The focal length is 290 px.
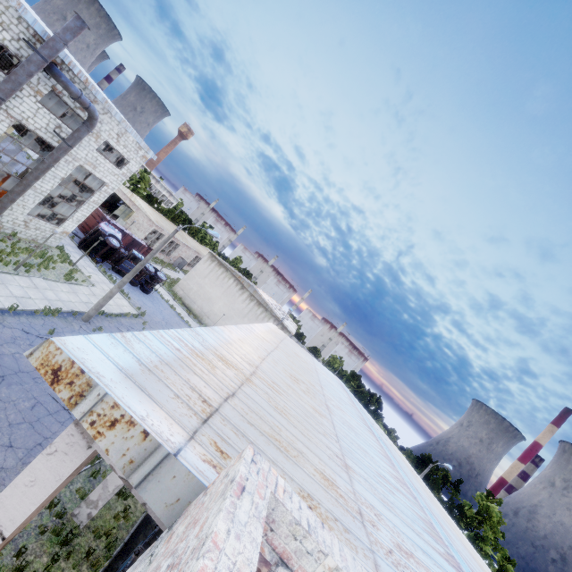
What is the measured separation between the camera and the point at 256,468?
2.25 m

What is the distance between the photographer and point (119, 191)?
4425cm

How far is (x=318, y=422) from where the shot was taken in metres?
6.96

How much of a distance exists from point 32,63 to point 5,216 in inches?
411

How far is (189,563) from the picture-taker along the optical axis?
1.35 meters

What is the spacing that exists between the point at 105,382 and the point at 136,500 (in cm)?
1293

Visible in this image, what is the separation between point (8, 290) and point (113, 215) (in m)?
39.0

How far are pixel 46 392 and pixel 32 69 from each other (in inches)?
601

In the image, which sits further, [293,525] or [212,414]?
[212,414]

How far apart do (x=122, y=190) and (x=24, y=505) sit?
49.7m

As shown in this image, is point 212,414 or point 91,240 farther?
point 91,240

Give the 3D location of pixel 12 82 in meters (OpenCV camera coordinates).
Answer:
(-13.04, -9.68, 13.61)

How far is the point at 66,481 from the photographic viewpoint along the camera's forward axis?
309cm

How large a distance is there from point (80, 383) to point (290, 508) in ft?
7.00

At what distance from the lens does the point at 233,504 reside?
172 centimetres

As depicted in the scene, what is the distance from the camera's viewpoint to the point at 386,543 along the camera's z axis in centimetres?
396

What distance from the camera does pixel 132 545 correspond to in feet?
34.1

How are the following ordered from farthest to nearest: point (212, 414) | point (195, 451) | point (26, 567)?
point (26, 567) → point (212, 414) → point (195, 451)

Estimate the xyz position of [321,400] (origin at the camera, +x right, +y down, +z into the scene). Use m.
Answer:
(1.18, 3.84, 9.55)

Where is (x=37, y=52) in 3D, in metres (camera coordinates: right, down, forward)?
(-11.85, -11.13, 13.62)

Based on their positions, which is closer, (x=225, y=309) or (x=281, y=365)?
(x=281, y=365)

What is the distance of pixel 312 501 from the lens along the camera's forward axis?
352cm

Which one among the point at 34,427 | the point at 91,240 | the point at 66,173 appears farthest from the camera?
the point at 91,240
